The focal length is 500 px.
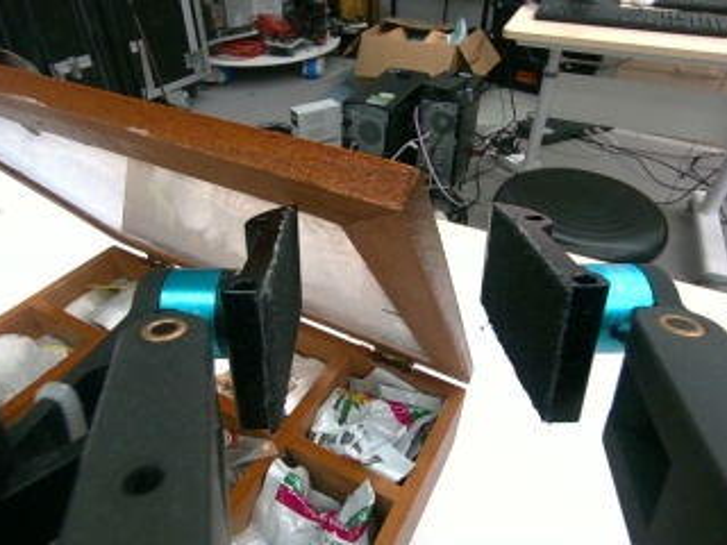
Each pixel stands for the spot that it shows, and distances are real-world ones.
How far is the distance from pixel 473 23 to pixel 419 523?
2.960 metres

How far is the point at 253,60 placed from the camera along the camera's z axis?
2.640 meters

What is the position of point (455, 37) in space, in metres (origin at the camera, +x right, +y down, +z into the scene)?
(0.436, -1.117, 2.342)

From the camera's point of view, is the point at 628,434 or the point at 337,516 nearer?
the point at 628,434

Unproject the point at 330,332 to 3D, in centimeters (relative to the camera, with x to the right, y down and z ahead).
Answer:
(-1.8, 3.4, 27.7)

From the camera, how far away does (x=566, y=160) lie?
79.99 inches

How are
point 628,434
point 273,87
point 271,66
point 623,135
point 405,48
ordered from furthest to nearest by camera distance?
point 271,66 > point 273,87 > point 405,48 > point 623,135 > point 628,434

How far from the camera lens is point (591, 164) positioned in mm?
2009

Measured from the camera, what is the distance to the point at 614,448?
7.9 cm

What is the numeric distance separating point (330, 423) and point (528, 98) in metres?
2.642

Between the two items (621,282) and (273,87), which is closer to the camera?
(621,282)

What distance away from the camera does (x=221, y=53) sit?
2730 millimetres

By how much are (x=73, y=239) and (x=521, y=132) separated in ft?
6.726

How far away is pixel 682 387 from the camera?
0.062m

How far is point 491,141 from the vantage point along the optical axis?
2086 mm

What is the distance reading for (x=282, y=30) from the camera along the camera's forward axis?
2.822m

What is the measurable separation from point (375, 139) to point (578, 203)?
2.727ft

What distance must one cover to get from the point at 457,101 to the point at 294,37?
161.6 cm

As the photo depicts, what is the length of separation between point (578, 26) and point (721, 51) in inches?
12.46

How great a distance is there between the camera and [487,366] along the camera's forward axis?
32.7cm

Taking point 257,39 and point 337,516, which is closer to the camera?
point 337,516

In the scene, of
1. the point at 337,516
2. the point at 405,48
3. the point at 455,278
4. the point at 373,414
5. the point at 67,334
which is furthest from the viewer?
the point at 405,48

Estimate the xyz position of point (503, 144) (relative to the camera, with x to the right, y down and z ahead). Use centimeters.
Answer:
(58.4, -53.7, 207.4)
